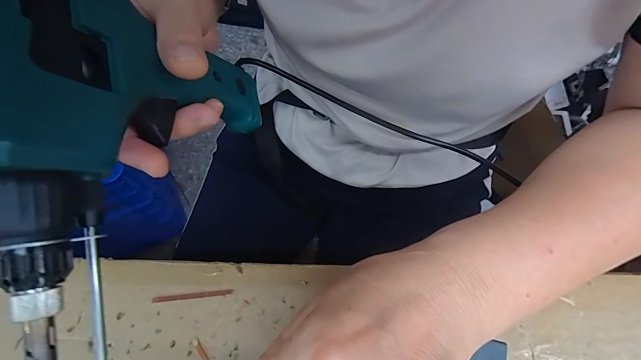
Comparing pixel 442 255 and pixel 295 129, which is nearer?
pixel 442 255

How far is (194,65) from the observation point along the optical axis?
147mm

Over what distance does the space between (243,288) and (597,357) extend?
21.1cm

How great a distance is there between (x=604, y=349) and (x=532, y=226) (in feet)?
0.356

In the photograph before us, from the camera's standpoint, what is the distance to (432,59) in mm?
185

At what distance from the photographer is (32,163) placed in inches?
3.92

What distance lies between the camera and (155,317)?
0.625 feet

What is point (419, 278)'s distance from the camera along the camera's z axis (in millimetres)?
140

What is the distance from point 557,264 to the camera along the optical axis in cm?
14.8

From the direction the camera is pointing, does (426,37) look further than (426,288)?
Yes

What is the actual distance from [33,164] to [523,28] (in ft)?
0.714

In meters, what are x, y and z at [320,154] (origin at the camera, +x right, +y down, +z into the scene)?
(0.000, -0.026, 0.335)

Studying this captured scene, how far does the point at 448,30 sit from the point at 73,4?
0.554ft

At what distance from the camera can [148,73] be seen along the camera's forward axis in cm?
14.9

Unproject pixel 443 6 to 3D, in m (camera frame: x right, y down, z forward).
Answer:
(0.064, -0.091, 0.168)

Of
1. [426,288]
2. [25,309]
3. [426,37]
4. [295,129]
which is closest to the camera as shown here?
[25,309]

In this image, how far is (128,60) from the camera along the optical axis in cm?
13.9

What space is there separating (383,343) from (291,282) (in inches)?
3.83

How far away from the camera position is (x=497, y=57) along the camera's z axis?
0.180m

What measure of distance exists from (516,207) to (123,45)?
199 millimetres

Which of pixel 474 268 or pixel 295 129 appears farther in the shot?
pixel 295 129

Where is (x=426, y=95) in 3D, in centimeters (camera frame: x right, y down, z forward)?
(7.1, -5.7, 21.6)

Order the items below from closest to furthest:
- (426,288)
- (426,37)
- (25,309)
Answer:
(25,309) < (426,288) < (426,37)
